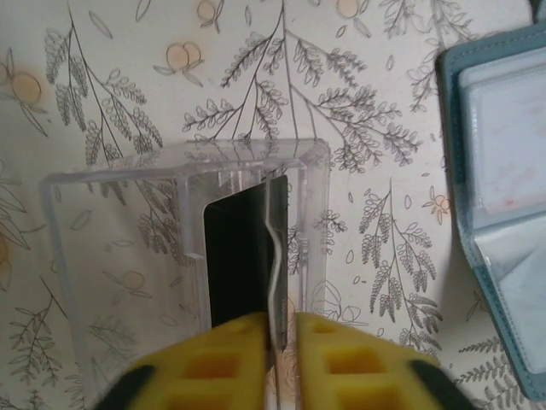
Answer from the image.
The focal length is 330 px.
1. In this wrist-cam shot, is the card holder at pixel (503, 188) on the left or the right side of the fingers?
right
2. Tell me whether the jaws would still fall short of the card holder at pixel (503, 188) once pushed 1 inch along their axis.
yes
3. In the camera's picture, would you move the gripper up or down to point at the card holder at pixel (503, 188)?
up
